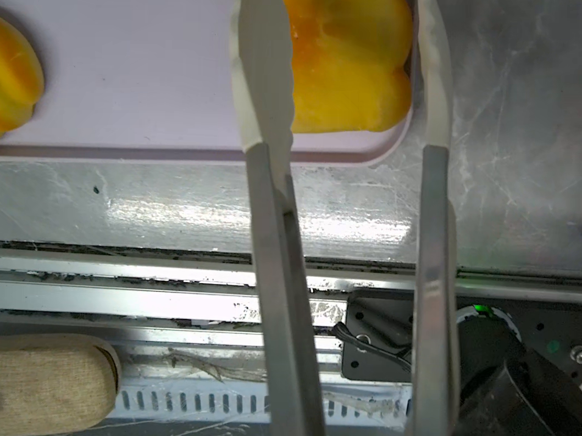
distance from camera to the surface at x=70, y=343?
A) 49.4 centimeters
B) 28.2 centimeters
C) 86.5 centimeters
B
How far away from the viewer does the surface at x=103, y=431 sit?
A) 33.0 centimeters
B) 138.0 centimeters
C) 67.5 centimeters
A
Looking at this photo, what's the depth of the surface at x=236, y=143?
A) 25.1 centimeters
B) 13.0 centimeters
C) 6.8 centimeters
A
